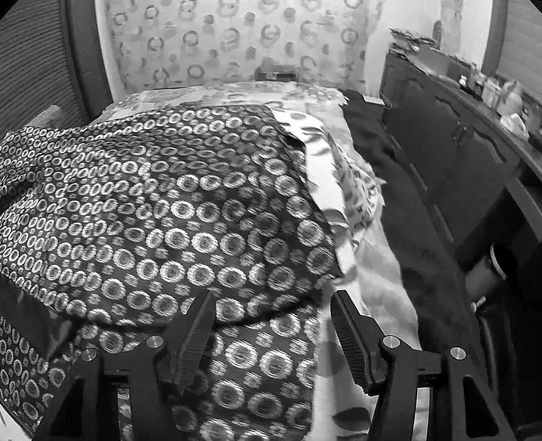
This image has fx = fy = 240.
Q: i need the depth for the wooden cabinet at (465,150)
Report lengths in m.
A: 0.882 meters.
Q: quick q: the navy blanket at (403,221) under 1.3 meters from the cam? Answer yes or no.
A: Yes.
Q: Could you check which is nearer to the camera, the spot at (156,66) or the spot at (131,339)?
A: The spot at (131,339).
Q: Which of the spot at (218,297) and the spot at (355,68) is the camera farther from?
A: The spot at (355,68).
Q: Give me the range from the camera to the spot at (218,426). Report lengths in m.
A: 0.087 meters.
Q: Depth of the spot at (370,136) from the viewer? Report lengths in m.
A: 0.849 meters.
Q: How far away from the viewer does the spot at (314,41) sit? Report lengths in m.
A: 1.571 meters.
